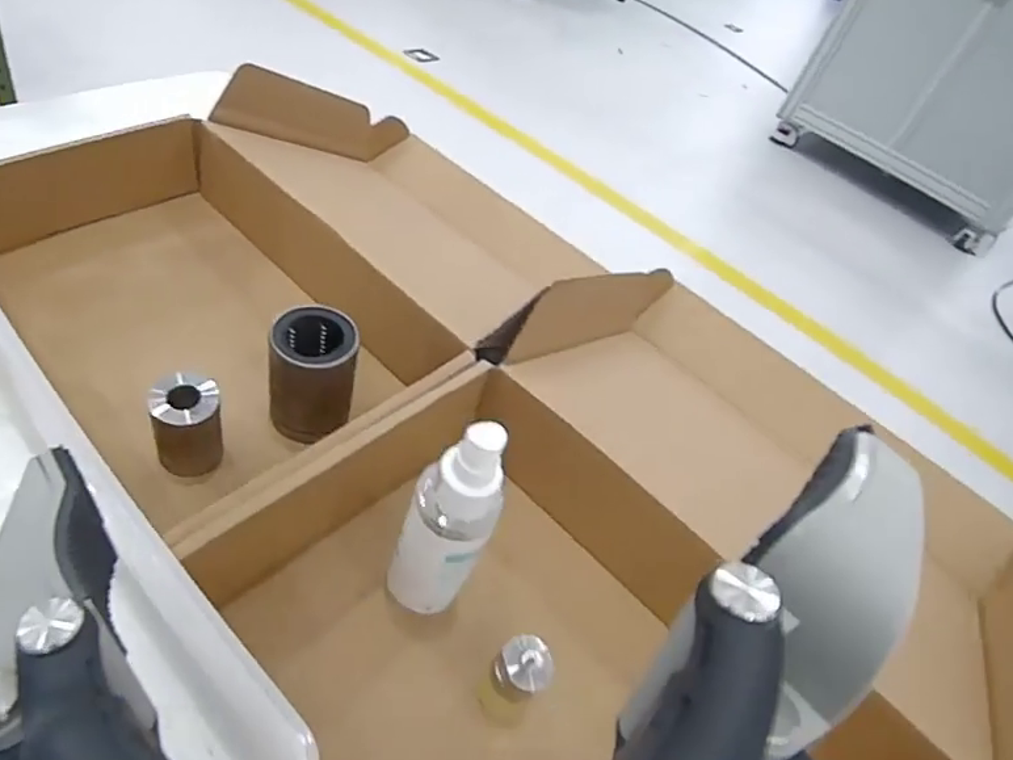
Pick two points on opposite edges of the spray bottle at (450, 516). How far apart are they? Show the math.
Actual span ≈ 3.9 cm
Opposite edges: (409, 502), (494, 531)
Span in the image = √((494 − 409)² + (531 − 502)²) = 90 px
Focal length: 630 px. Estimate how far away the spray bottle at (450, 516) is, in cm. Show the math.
Distance from the camera = focal length × actual span / span in the image = 630 × 3.9 / 90 = 27.3 cm
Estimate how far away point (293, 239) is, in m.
0.462
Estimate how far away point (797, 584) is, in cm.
8.5
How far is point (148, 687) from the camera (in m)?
0.293
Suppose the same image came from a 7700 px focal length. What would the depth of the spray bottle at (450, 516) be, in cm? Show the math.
Distance from the camera = focal length × actual span / span in the image = 7700 × 3.9 / 90 = 333.7 cm
